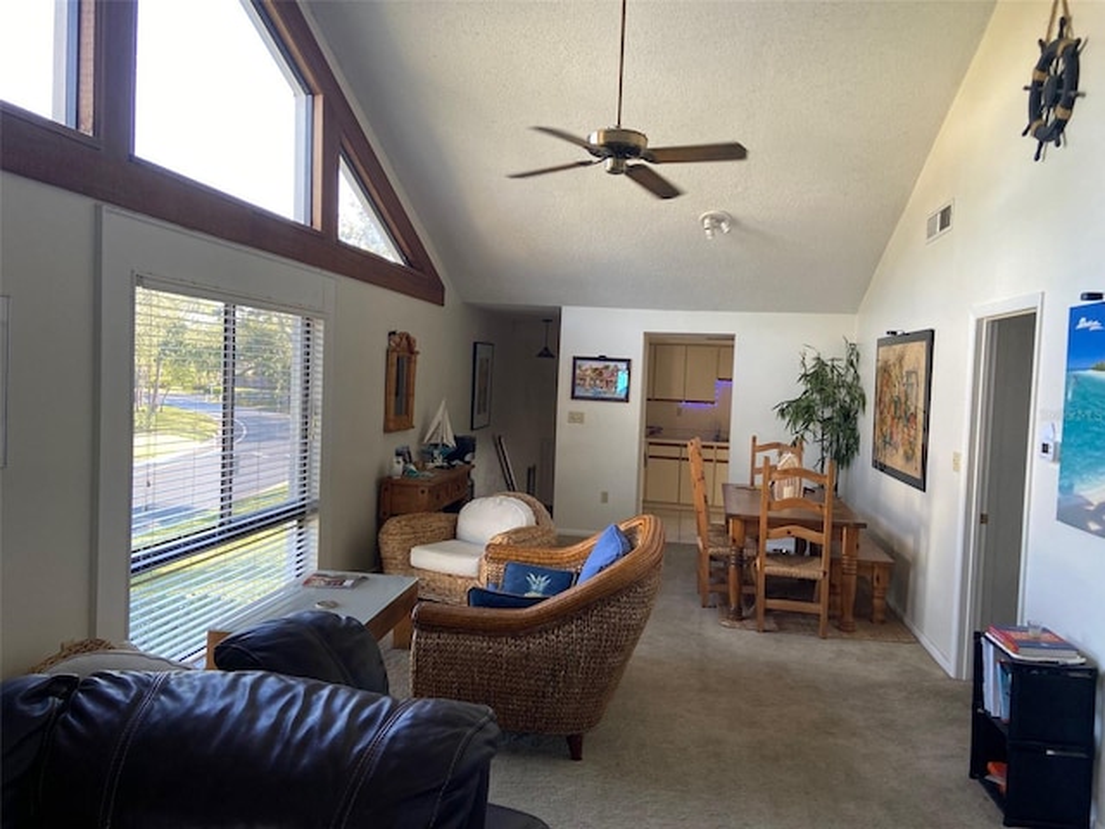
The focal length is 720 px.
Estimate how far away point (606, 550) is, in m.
3.11
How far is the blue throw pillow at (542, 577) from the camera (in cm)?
345.7
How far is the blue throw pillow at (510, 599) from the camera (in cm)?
296.1
